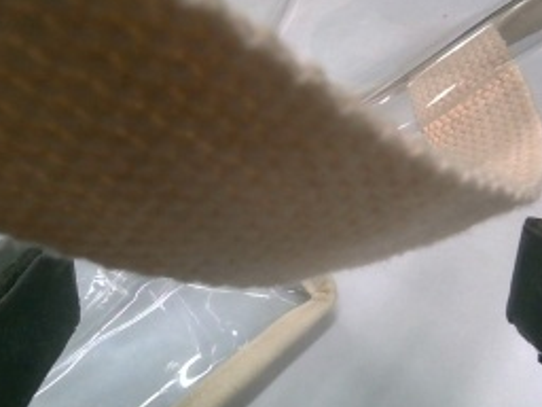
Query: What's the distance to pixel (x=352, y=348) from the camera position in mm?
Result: 164mm
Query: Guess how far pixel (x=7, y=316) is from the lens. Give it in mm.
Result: 66mm
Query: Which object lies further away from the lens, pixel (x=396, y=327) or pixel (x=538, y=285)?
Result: pixel (x=396, y=327)
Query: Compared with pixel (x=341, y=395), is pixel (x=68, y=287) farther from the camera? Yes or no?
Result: no
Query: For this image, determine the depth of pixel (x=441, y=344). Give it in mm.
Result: 173mm
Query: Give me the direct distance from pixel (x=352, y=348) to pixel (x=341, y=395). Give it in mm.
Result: 18mm
